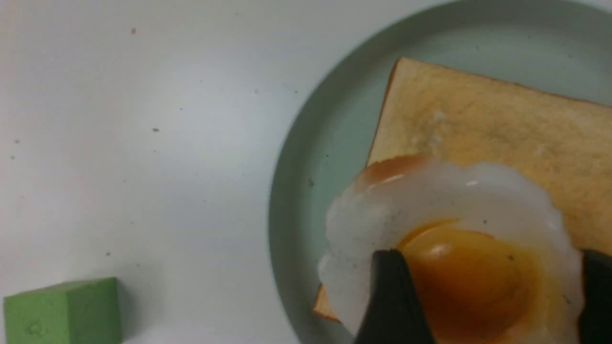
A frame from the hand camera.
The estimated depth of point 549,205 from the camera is 116 millimetres.
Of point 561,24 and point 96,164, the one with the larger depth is point 96,164.
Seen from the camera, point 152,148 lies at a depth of 237 millimetres.
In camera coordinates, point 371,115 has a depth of 213 millimetres.
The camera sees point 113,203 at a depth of 240 millimetres.
